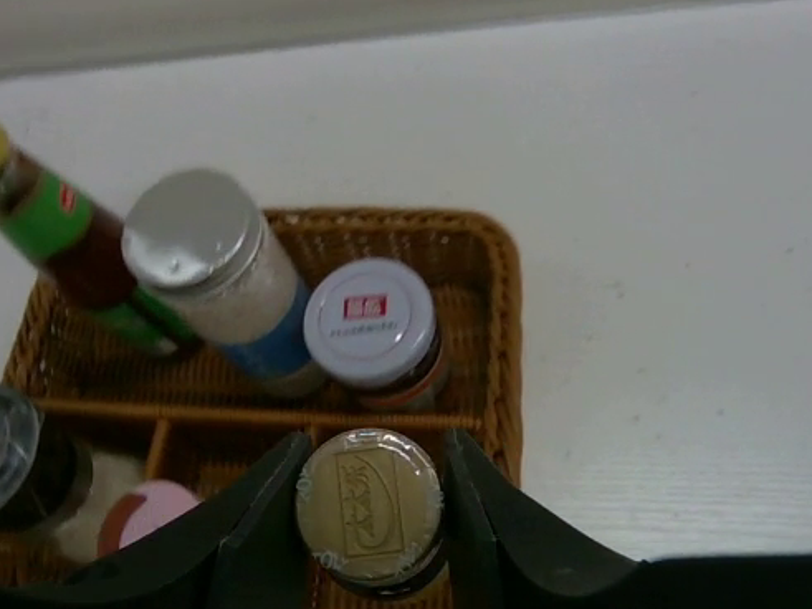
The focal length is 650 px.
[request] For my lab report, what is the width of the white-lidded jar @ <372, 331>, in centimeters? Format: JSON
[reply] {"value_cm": 5.9}
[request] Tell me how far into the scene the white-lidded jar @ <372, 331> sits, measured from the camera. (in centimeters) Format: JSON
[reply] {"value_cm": 29.8}
